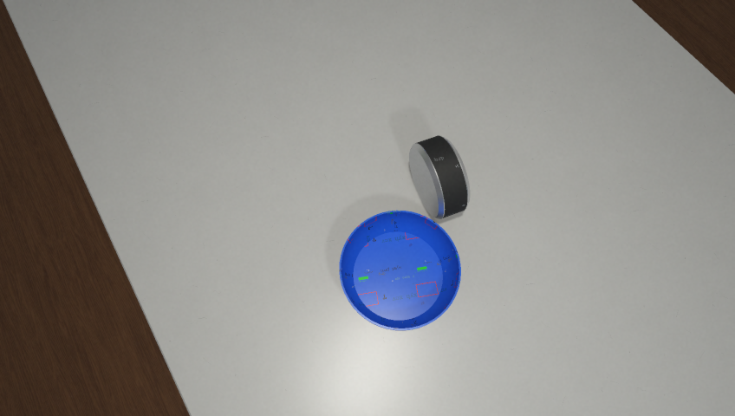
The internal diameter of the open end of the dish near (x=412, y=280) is 119 mm.
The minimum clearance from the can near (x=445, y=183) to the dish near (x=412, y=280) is 6 mm.
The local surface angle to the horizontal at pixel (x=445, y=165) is 8°.
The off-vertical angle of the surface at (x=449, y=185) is 54°.
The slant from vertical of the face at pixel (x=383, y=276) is 90°.
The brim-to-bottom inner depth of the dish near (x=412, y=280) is 34 mm.
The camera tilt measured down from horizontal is 70°.
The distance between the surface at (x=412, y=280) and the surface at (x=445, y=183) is 114 mm.
